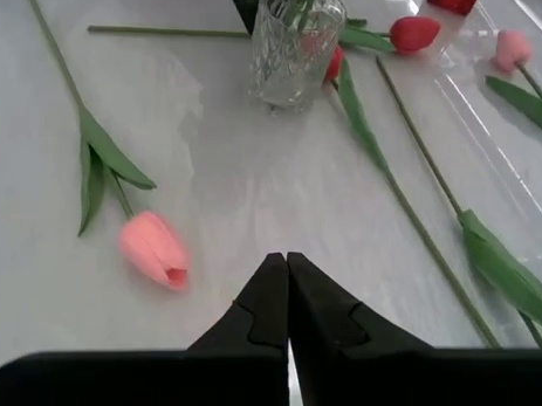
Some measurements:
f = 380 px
Input: Please give distance of the pink tulip bud at column 152, row 248 from point column 457, row 215. Measure in cm.
Output: A straight line from the pink tulip bud at column 152, row 248 to point column 457, row 215 would be 23.2 centimetres long.
Input: does the camera sit more than 38 centimetres from the pink tulip bud at column 152, row 248
Output: No
Input: What's the distance to point column 358, row 213 from the camera position (cm)?
Output: Relative to the camera, point column 358, row 213 sits at a depth of 28.6 centimetres.
Input: Farther one, point column 370, row 88 or point column 457, row 215?
Output: Checking point column 370, row 88 against point column 457, row 215, the farther from the camera turns out to be point column 370, row 88.
Input: Which one is closer to the lens, point column 458, row 281 or point column 371, row 39, in this image?
Output: Of point column 458, row 281 and point column 371, row 39, nearest the camera position is point column 458, row 281.
Input: I'm wondering how far point column 42, row 101 is from point column 523, row 247. Measure in cm.
Output: The direct distance between point column 523, row 247 and point column 42, row 101 works out to 39.0 centimetres.
Input: How far back from the lens is point column 42, row 101 (cm)?
Output: The camera sees point column 42, row 101 at a depth of 28.7 centimetres.
